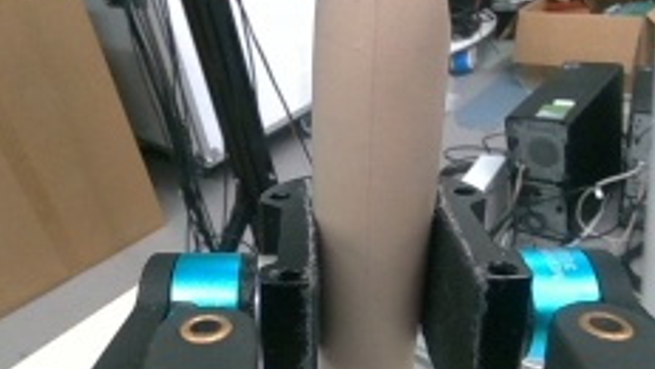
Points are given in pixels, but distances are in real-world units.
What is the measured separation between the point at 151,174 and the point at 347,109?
8.081 feet

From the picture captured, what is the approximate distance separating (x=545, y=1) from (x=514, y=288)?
278.9 cm

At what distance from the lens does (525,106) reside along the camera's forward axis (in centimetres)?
161.8

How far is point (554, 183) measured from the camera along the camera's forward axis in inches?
63.43

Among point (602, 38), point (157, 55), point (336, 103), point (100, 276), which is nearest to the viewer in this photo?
point (336, 103)

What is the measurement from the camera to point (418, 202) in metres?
0.094

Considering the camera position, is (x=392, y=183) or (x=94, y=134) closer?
(x=392, y=183)

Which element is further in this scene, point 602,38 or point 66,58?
point 602,38

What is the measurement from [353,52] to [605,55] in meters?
2.440

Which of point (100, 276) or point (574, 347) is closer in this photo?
point (574, 347)

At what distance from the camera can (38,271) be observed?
188.8 centimetres

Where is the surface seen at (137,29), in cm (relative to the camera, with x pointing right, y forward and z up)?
(-38.3, 123.6, 31.1)

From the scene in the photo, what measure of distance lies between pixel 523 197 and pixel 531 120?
0.808 ft

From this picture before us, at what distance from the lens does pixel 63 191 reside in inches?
74.06

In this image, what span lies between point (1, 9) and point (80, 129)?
39.8cm

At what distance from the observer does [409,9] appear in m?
0.081

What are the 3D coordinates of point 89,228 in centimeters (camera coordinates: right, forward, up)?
(-77.6, 196.9, -14.4)

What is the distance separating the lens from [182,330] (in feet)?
0.227

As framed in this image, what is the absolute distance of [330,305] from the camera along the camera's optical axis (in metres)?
0.102

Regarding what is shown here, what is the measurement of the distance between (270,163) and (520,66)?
1619mm

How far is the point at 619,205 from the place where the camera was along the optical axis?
162.1 cm

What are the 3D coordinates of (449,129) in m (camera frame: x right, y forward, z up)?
(0.466, 2.392, 0.209)

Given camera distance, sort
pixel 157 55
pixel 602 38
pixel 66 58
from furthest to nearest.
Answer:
pixel 602 38 > pixel 66 58 > pixel 157 55
